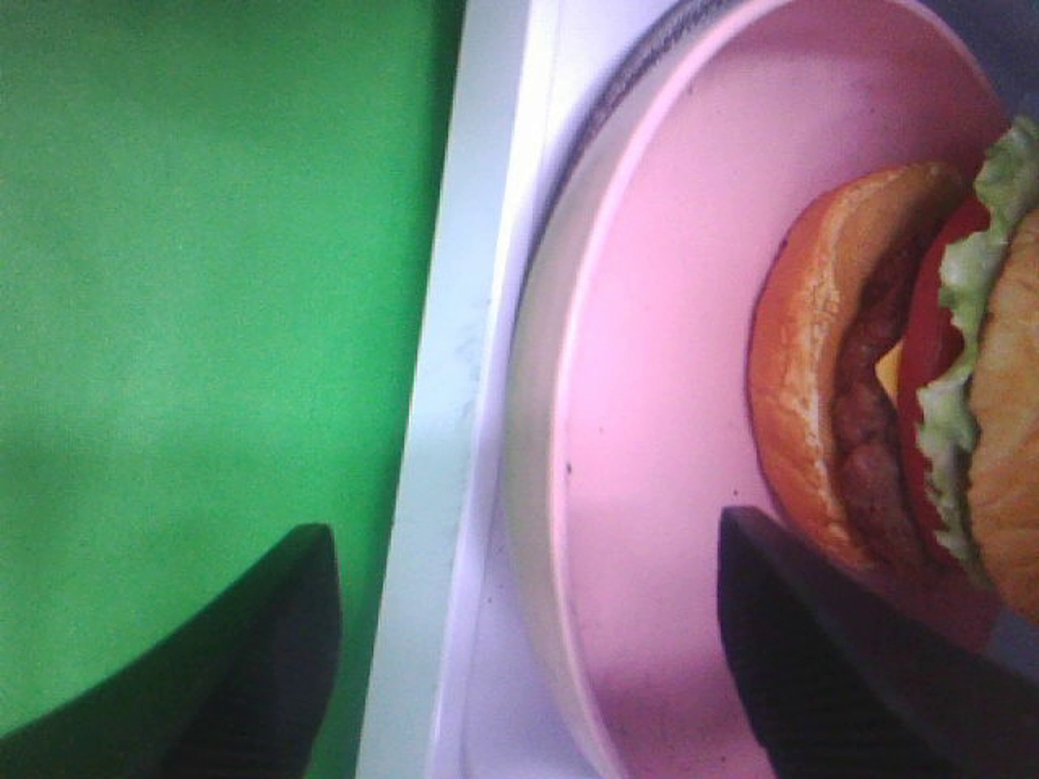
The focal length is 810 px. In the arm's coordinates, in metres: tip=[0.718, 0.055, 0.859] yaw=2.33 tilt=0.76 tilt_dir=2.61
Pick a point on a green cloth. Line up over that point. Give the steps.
Green cloth: pixel (197, 244)
Spot straight below the gripper: (250, 447)
Gap right in the image: about -0.008 m
Gap up in the image: about 0.046 m
Image right, in the arm's axes = (cos(yaw), sin(yaw)) = (cos(2.33), sin(2.33)) = (-0.688, 0.725)
Image up, in the arm's axes = (-sin(yaw), cos(yaw)) = (-0.725, -0.688)
Move = gap right * image right + gap up * image up = -0.008 * (-0.688, 0.725) + 0.046 * (-0.725, -0.688) = (-0.028, -0.037) m
Target = tip + move = (0.718, 0.055) + (-0.028, -0.037) = (0.690, 0.018) m
Length of the move = sqrt((-0.028)^2 + (-0.037)^2) = 0.046 m
Lined up already (within 0.02 m)? 0.046 >= 0.02, so no
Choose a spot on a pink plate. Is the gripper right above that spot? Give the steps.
Pink plate: pixel (650, 408)
Spot straight below the gripper: (250, 447)
Gap right in the image: about 0.079 m
Gap up in the image: about 0.006 m
Image right, in the arm's axes = (cos(yaw), sin(yaw)) = (cos(2.33), sin(2.33)) = (-0.688, 0.725)
Image up, in the arm's axes = (-sin(yaw), cos(yaw)) = (-0.725, -0.688)
Move = gap right * image right + gap up * image up = 0.079 * (-0.688, 0.725) + 0.006 * (-0.725, -0.688) = (-0.059, 0.053) m
Target = tip + move = (0.718, 0.055) + (-0.059, 0.053) = (0.659, 0.108) m
Length of the move = sqrt((-0.059)^2 + 0.053^2) = 0.079 m
Lined up (within 0.02 m)? 0.079 >= 0.02, so no
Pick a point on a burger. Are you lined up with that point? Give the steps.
Burger: pixel (885, 365)
Spot straight below the gripper: (250, 447)
Gap right in the image: about 0.107 m
Gap up in the image: about 0.020 m
Image right, in the arm's axes = (cos(yaw), sin(yaw)) = (cos(2.33), sin(2.33)) = (-0.688, 0.725)
Image up, in the arm's axes = (-sin(yaw), cos(yaw)) = (-0.725, -0.688)
Move = gap right * image right + gap up * image up = 0.107 * (-0.688, 0.725) + 0.020 * (-0.725, -0.688) = (-0.088, 0.064) m
Target = tip + move = (0.718, 0.055) + (-0.088, 0.064) = (0.630, 0.119) m
Length of the move = sqrt((-0.088)^2 + 0.064^2) = 0.109 m
Lined up (within 0.02 m)? 0.109 >= 0.02, so no
